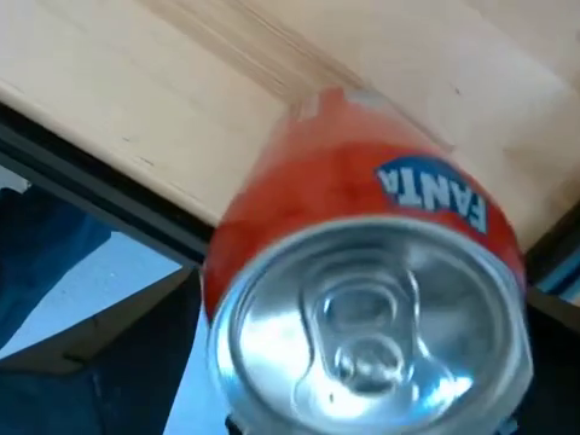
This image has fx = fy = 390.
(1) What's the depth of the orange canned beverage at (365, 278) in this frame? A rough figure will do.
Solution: The depth is 3 in.
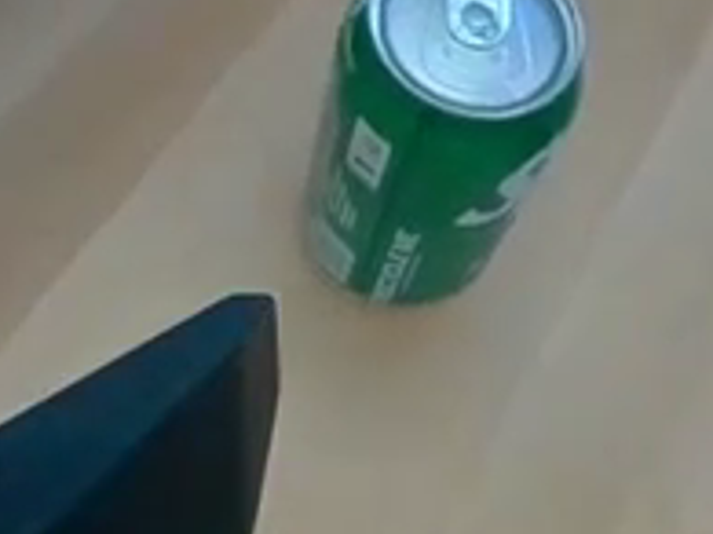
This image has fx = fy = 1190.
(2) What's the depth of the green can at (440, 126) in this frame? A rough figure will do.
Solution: The depth is 11 in.
